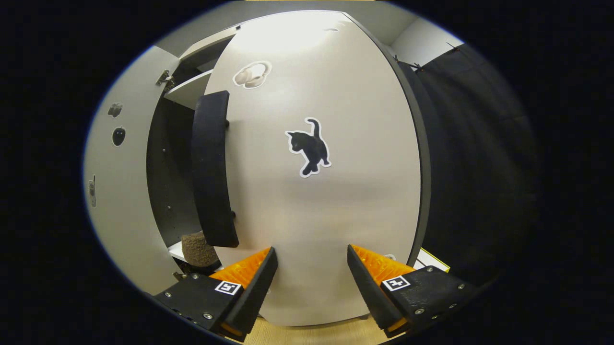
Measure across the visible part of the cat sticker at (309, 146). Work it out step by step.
Real size: about 3.2 cm
Edge pixels: (291, 152), (325, 141)
Apparent size = sqrt((325 - 291)^2 + (152 - 141)^2) = 36 px
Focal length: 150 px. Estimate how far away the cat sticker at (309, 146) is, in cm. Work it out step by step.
Distance = focal length * real size / apparent size = 150 * 3.2 / 36 = 13.3 cm
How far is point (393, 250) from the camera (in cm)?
14.4
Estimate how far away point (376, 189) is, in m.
0.138
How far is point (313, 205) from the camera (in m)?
0.134
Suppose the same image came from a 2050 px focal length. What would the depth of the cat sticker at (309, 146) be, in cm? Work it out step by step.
Distance = focal length * real size / apparent size = 2050 * 3.2 / 36 = 182.2 cm
